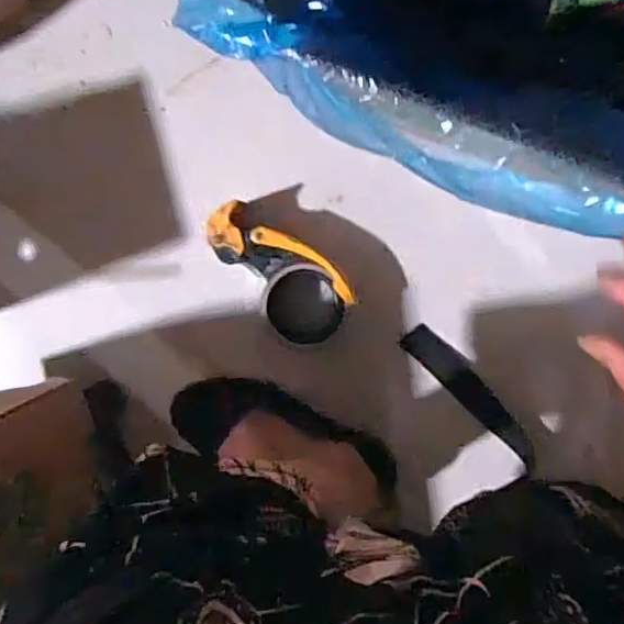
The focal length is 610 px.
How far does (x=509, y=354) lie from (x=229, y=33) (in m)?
0.434

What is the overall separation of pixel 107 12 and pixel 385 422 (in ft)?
1.694

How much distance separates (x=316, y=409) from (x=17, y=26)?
51.2 cm

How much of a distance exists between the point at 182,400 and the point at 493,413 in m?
0.322

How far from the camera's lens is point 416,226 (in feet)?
2.047

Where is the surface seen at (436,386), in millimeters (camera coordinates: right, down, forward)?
(126, 73, 650)

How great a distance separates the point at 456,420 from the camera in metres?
0.652

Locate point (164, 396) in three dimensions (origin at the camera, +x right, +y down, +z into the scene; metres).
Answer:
(-0.157, 0.085, 0.645)

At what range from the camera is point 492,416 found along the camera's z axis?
651 millimetres

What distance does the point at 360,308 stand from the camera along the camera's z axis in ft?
2.095

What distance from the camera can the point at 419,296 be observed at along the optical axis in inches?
25.10

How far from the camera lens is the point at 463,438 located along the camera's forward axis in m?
0.652

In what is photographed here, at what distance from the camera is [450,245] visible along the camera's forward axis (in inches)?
24.81

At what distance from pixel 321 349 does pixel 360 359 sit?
4.2 cm

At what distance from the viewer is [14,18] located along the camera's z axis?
1.968ft

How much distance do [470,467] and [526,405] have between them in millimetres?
84

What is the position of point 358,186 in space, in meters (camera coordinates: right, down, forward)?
(0.045, -0.131, 0.622)

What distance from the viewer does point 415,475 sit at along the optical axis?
65.0 centimetres
